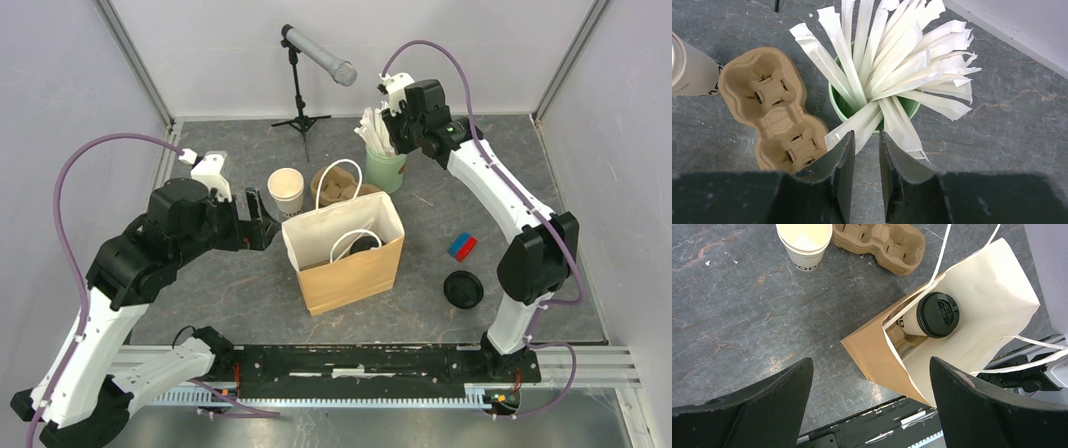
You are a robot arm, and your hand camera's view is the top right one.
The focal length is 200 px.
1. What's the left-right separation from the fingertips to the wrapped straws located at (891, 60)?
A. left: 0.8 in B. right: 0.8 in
B
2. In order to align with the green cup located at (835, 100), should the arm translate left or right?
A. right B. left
B
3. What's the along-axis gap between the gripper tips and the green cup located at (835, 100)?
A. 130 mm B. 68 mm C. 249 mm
B
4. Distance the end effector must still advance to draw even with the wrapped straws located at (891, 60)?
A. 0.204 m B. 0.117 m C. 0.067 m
C
